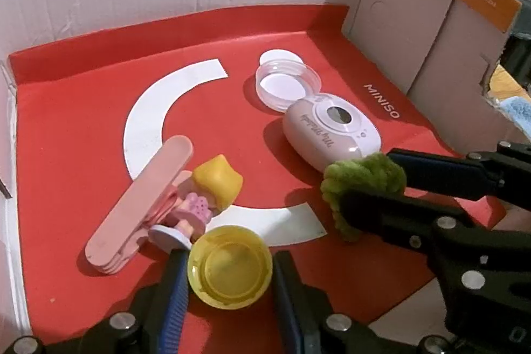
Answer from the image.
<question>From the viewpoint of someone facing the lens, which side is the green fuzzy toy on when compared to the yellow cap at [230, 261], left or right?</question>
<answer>left</answer>
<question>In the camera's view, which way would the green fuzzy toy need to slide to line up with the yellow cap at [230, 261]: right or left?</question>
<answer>left</answer>
